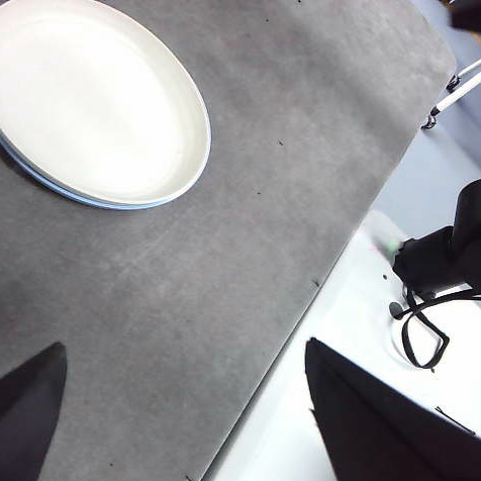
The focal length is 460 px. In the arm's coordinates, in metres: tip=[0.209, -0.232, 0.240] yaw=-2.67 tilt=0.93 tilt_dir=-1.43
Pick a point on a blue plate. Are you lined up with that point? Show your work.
Blue plate: at (23, 167)
Going straight down, the gripper lands at: (57, 437)
Error right in the image ~ -0.054 m
Error up in the image ~ 0.183 m
Image right, in the arm's axes = (cos(yaw), sin(yaw)) = (cos(-2.67), sin(-2.67)) = (-0.891, -0.454)
Image up, in the arm's axes = (-sin(yaw), cos(yaw)) = (0.454, -0.891)
Move = error right * image right + error up * image up = -0.054 * (-0.891, -0.454) + 0.183 * (0.454, -0.891) = (0.131, -0.139) m
New position = tip + move = (0.209, -0.232) + (0.131, -0.139) = (0.340, -0.371) m
Distance to move = sqrt(0.131**2 + (-0.139)**2) = 0.191 m
Lined up (within 0.02 m)? 0.191 >= 0.02, so no
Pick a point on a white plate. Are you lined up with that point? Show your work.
White plate: at (91, 99)
Going straight down, the gripper lands at: (57, 437)
Error right in the image ~ -0.010 m (measured parallel to the ground, though from here the point appears right of the landing spot)
Error up in the image ~ 0.276 m
Image right, in the arm's axes = (cos(yaw), sin(yaw)) = (cos(-2.67), sin(-2.67)) = (-0.891, -0.454)
Image up, in the arm's axes = (-sin(yaw), cos(yaw)) = (0.454, -0.891)
Move = error right * image right + error up * image up = -0.010 * (-0.891, -0.454) + 0.276 * (0.454, -0.891) = (0.134, -0.241) m
New position = tip + move = (0.209, -0.232) + (0.134, -0.241) = (0.343, -0.473) m
Distance to move = sqrt(0.134**2 + (-0.241)**2) = 0.276 m
Lined up (within 0.02 m)? 0.276 >= 0.02, so no
